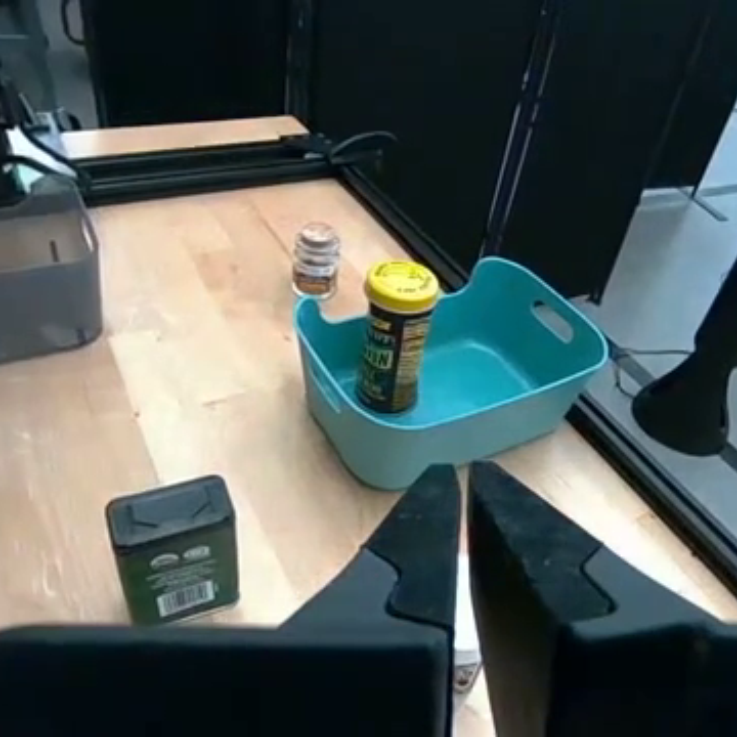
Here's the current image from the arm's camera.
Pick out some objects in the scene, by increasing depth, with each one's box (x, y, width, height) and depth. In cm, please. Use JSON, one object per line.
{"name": "dark green box", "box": [106, 475, 134, 149], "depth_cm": 31.4}
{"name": "brown bottle yellow lid", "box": [364, 260, 76, 53], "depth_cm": 43.3}
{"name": "teal plastic basket", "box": [295, 258, 313, 231], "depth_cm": 55.9}
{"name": "small glass spice jar", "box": [293, 221, 47, 78], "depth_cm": 57.2}

